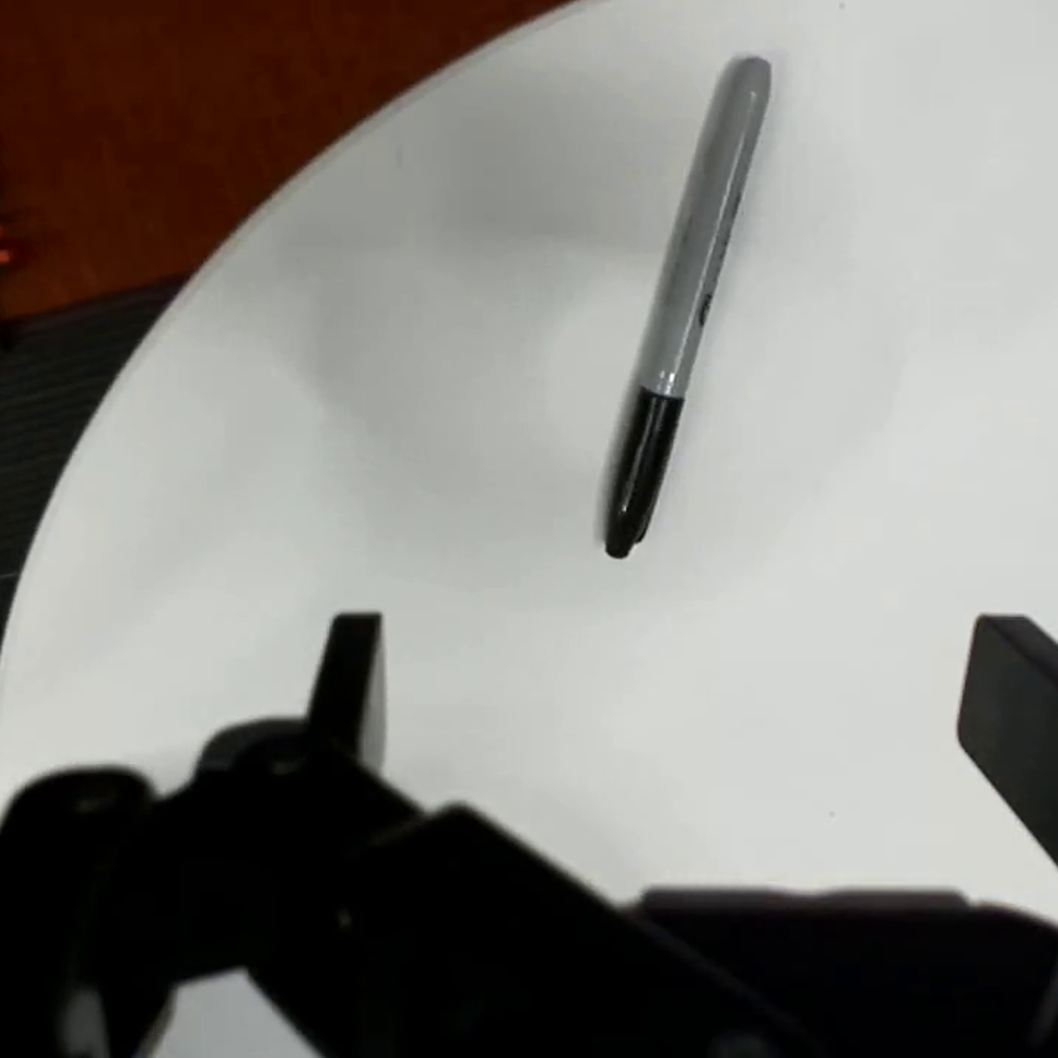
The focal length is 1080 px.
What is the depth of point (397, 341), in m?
0.29
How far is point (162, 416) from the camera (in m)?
0.30
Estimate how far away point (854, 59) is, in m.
0.27
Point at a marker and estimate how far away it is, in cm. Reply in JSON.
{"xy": [736, 112], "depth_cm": 26.0}
